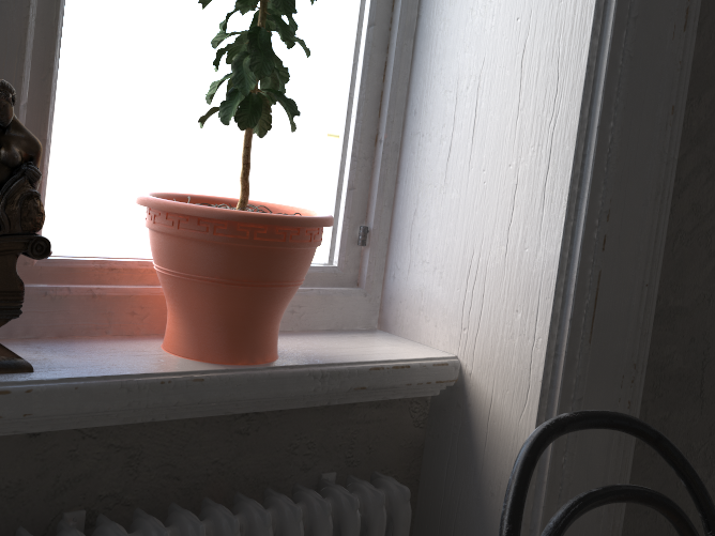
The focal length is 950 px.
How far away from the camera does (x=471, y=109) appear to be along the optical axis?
4.88ft

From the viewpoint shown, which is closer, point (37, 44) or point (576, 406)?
point (37, 44)

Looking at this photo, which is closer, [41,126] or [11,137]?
[11,137]

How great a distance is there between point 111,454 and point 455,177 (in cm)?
67

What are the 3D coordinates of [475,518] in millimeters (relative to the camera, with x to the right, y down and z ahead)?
(181, 382, 1463)

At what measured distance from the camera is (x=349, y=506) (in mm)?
1341

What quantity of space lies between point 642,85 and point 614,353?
0.40m

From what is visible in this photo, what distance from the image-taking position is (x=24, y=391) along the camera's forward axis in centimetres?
106

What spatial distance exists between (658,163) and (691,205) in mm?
170

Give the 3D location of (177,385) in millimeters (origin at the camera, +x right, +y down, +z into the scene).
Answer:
(-221, 144, 1176)

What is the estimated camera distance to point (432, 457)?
1.54m

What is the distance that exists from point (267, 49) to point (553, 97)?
421 millimetres

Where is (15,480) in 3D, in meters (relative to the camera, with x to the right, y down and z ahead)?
(-0.40, 0.25, 1.12)

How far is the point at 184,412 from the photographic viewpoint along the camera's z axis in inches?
47.8

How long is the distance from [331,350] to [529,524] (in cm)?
39

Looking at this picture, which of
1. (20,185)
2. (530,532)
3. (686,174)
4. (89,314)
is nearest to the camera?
(20,185)

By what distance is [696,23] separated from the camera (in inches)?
55.5

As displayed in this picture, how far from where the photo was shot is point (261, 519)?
125 centimetres

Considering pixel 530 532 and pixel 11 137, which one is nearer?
pixel 11 137

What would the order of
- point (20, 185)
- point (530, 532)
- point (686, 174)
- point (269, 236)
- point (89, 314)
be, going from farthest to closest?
point (686, 174), point (530, 532), point (89, 314), point (269, 236), point (20, 185)

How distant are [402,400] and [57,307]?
0.55 m

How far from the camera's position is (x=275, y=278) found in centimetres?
124

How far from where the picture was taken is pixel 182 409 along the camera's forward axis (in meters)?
1.21
